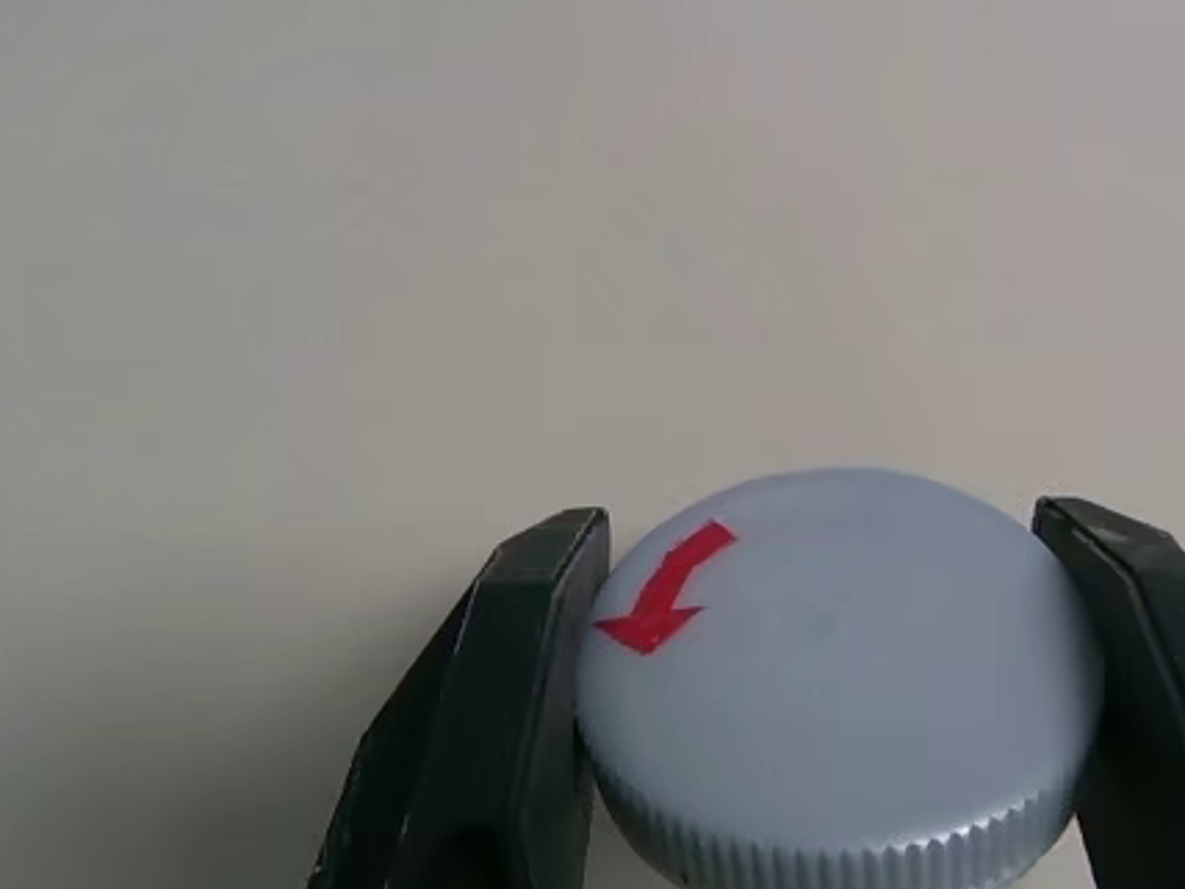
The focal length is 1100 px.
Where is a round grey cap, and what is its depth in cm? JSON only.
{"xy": [834, 685], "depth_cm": 9.4}
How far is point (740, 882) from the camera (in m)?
0.086
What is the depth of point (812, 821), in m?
0.085
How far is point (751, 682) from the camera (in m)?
0.094
